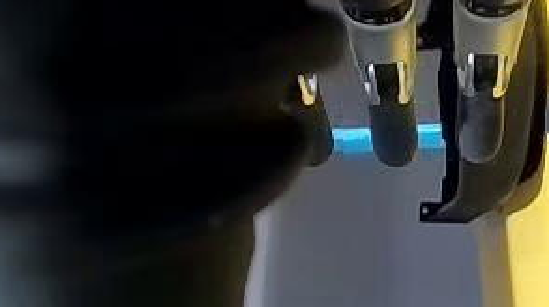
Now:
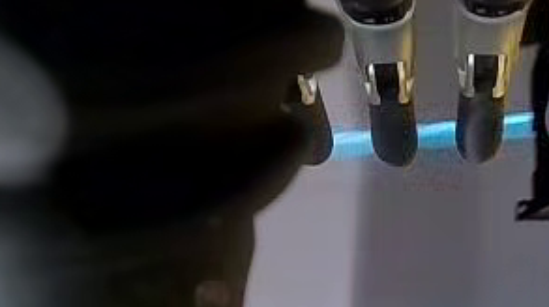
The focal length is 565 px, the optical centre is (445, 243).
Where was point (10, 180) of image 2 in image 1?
on the gripper
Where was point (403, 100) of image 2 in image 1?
on the gripper
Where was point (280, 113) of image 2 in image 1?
on the gripper
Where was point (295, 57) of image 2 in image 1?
on the gripper
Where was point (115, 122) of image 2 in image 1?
on the gripper
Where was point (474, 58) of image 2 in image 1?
on the gripper
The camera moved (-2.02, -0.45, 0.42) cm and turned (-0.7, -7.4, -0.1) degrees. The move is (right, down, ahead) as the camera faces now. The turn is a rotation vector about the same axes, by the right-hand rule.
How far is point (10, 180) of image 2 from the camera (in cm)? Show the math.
In image 1: it moves with the camera, so can't triangulate
Estimated depth: about 5.4 cm
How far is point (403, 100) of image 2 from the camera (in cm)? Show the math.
In image 1: it moves with the camera, so can't triangulate
Estimated depth: about 15.7 cm
